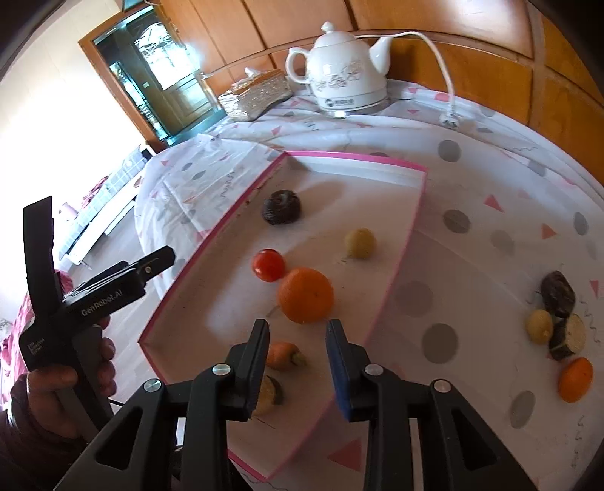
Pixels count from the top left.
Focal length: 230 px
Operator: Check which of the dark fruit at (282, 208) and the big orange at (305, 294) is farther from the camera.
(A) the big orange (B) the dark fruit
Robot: (B)
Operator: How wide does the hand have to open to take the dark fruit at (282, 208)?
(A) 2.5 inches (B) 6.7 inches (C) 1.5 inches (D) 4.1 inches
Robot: (C)
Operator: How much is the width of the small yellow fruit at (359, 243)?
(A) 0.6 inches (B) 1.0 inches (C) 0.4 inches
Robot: (B)
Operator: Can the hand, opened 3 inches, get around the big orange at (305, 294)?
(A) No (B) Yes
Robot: (B)
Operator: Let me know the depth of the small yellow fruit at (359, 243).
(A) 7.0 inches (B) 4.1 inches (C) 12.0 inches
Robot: (A)
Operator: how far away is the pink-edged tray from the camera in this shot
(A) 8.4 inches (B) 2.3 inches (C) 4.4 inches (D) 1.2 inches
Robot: (A)
